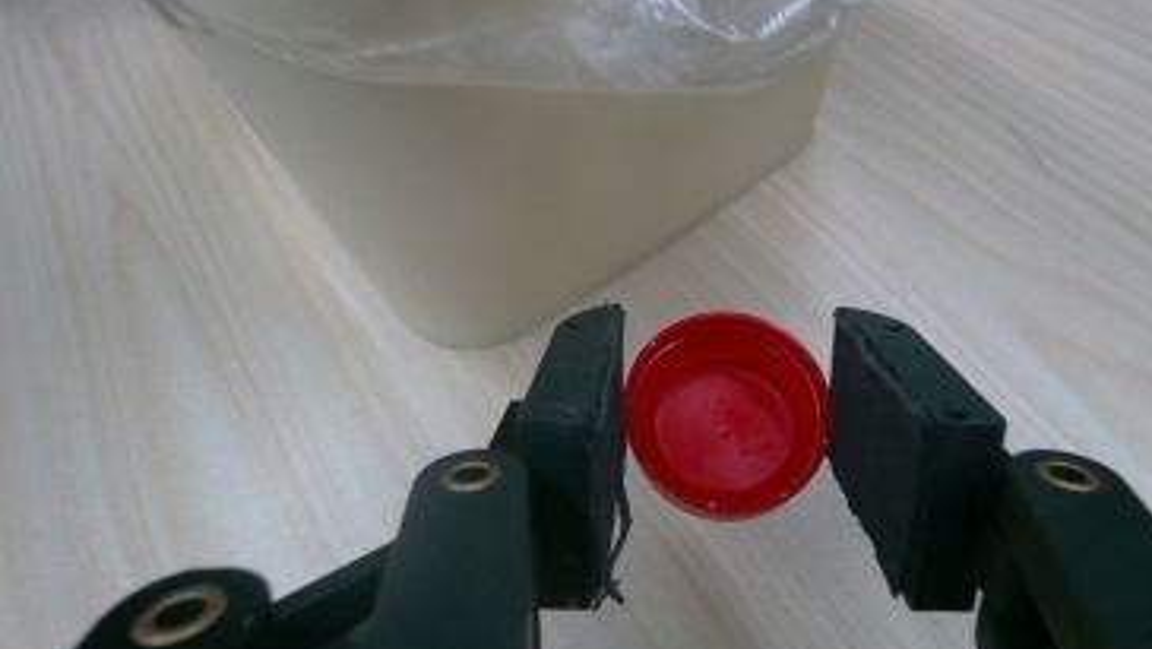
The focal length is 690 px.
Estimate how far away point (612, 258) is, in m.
0.17
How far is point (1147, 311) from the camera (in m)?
0.18
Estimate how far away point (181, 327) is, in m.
0.17
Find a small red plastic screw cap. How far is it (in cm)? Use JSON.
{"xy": [729, 432], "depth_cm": 9.6}
